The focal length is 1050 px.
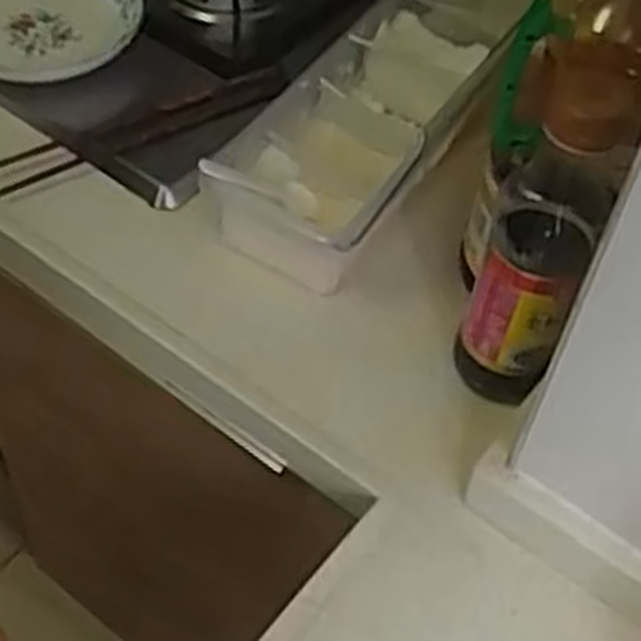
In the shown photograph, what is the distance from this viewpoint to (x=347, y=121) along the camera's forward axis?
2.691 feet

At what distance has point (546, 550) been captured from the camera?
0.627 metres

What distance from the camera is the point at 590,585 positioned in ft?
2.021

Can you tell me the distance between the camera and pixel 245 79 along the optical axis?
34.42 inches

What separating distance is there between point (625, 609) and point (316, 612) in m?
0.177

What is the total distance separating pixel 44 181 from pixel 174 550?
406 mm

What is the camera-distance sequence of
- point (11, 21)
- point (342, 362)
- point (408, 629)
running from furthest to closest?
point (11, 21) > point (342, 362) > point (408, 629)

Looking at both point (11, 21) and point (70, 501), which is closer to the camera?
point (11, 21)

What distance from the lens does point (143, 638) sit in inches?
48.30

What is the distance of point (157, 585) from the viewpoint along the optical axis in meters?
1.114

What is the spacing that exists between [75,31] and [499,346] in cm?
48.5

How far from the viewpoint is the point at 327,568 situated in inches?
24.55

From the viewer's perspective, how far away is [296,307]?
0.743 metres

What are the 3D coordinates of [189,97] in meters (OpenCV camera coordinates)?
(-0.109, -0.184, 0.866)

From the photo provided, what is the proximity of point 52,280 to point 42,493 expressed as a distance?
0.457m

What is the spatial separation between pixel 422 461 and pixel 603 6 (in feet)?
0.968

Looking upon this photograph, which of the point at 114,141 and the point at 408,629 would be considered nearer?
the point at 408,629

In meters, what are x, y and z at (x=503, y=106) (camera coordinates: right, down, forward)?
(0.119, -0.139, 0.683)

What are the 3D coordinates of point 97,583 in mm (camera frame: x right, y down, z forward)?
(-255, 301, 1210)

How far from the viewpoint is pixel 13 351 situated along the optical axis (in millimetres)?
965

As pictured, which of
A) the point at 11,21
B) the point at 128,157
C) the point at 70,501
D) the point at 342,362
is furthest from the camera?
the point at 70,501

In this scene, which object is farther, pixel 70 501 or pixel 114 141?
pixel 70 501

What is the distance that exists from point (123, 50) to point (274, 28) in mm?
150
